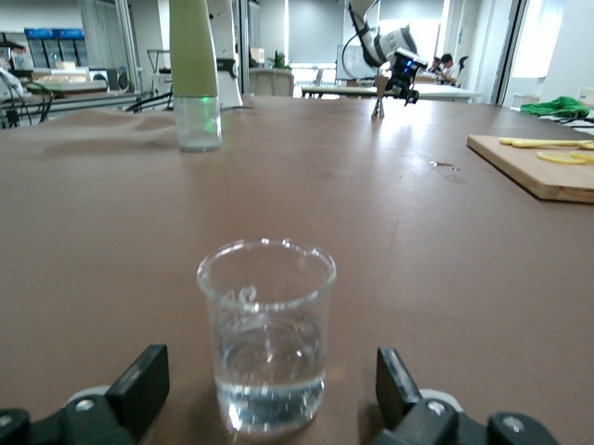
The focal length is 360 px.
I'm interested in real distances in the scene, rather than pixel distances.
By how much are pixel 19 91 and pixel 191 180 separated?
4.699 feet

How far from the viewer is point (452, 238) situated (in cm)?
29.3

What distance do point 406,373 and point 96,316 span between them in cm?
16.1

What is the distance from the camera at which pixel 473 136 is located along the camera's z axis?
25.66 inches

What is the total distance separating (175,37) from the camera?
1.649 ft

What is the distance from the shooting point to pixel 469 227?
314 mm

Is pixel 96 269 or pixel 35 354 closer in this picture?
pixel 35 354

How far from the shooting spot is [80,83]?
175.9 cm

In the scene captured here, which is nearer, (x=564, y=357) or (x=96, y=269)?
(x=564, y=357)

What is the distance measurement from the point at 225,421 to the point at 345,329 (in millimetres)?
75

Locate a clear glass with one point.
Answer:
[266,334]

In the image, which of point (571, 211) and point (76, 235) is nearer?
point (76, 235)

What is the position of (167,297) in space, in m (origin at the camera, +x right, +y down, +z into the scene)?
(-0.077, 0.043, 0.209)

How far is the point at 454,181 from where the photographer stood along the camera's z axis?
45.0 cm

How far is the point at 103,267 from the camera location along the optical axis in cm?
23.9

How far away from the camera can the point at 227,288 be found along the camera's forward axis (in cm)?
21.2

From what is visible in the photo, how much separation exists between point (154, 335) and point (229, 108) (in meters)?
1.049

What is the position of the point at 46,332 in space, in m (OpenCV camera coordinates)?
(-0.127, 0.055, 0.179)
